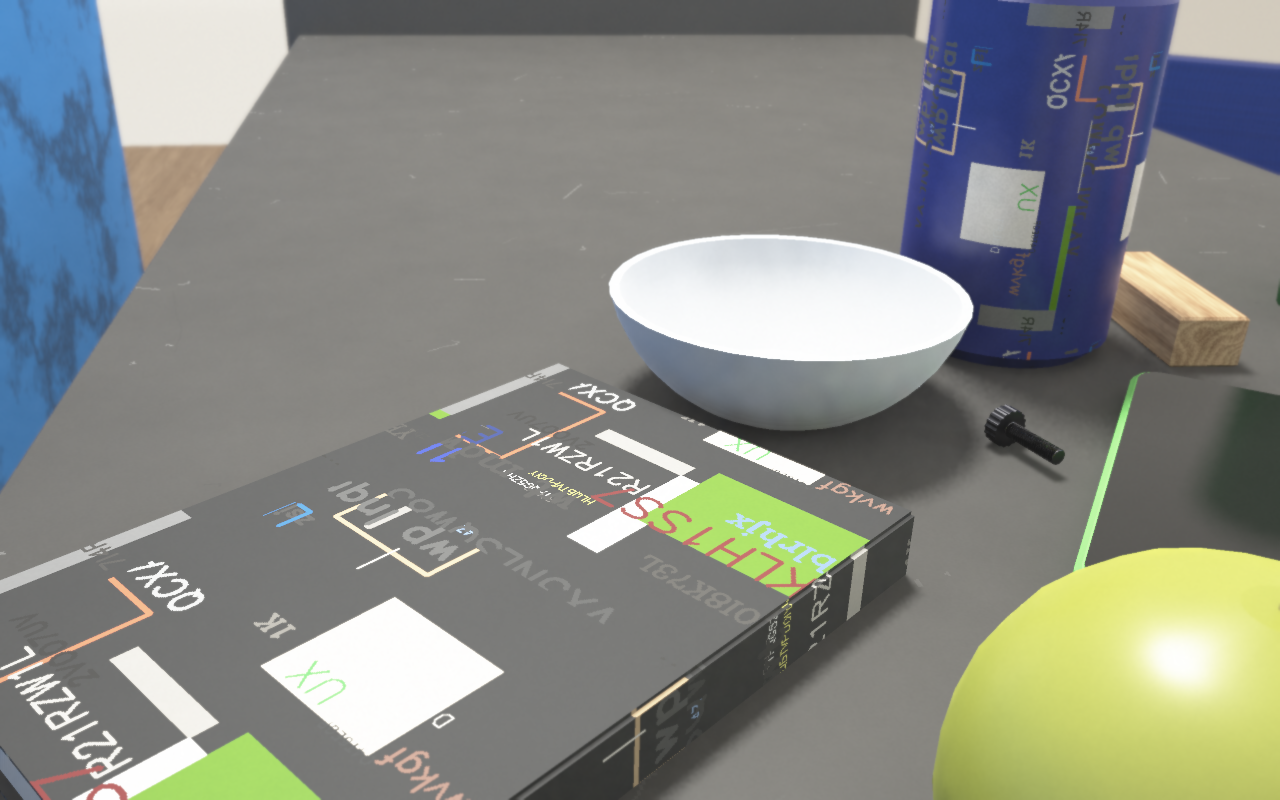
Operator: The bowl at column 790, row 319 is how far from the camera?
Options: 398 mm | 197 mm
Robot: 398 mm
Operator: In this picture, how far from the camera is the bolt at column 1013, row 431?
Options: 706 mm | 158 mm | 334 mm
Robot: 334 mm
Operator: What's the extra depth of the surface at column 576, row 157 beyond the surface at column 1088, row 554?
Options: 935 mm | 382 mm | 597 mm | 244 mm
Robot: 382 mm
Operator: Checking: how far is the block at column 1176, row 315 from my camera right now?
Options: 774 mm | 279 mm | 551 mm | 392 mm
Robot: 392 mm
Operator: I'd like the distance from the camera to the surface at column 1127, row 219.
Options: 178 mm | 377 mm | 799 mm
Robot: 377 mm
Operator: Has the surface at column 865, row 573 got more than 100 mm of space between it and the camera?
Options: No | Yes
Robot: Yes
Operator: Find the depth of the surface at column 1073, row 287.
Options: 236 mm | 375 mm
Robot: 375 mm
